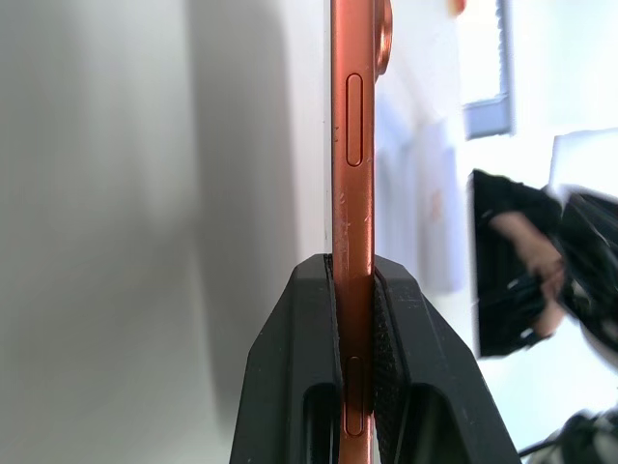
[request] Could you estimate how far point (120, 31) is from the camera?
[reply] 90 mm.
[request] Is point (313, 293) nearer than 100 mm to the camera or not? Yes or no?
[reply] Yes.
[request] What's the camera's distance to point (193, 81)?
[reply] 110 mm.
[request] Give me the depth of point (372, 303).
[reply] 78 mm.
